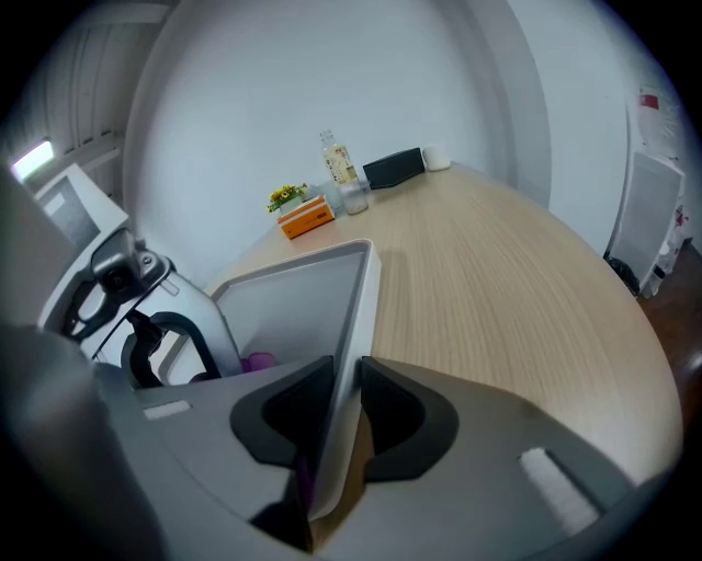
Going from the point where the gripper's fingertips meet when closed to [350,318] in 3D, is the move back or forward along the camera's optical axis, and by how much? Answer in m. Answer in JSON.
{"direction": "forward", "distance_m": 0.034}

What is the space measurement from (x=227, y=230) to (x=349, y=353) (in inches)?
60.23

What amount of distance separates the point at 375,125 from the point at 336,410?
0.898 metres

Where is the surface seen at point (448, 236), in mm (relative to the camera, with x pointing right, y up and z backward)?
(129, 56, -200)

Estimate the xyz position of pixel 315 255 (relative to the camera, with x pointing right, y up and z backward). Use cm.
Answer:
(-5.3, 3.2, -23.6)

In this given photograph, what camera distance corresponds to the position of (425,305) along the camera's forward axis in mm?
139

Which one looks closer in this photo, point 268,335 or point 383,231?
point 268,335

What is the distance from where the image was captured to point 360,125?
1.896 ft

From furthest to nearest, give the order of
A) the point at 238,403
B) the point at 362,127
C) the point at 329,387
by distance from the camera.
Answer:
1. the point at 362,127
2. the point at 329,387
3. the point at 238,403

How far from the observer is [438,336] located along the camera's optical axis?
11.3cm

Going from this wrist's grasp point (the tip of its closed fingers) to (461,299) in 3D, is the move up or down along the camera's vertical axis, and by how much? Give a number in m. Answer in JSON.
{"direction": "up", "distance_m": 0.034}

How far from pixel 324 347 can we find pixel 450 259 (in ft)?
0.520

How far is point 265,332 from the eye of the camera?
0.513 ft

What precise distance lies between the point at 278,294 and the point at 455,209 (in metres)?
0.308

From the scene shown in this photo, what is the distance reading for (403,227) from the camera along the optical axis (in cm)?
26.6

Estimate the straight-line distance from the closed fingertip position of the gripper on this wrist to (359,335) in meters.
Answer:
0.021

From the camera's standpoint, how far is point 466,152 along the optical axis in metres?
0.534

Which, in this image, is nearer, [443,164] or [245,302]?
[245,302]

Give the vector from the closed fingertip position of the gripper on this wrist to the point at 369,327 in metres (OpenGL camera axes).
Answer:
(0.022, 0.012, -0.027)

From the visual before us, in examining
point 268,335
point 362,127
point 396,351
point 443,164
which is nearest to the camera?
point 396,351

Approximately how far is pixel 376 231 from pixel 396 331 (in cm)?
20.4

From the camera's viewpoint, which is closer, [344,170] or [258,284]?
[258,284]

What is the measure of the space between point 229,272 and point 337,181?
49.7 cm

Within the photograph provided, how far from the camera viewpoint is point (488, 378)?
0.075m

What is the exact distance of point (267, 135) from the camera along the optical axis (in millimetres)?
657

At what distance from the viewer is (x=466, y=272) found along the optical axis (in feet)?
0.473

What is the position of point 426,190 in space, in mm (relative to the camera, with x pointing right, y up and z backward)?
(191, 226, -374)
